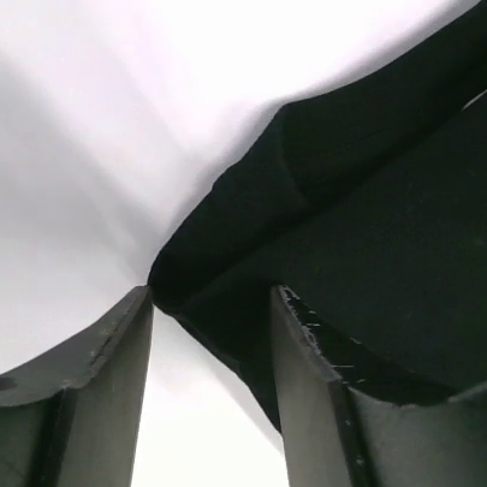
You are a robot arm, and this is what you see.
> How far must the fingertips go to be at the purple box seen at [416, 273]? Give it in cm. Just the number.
not in view
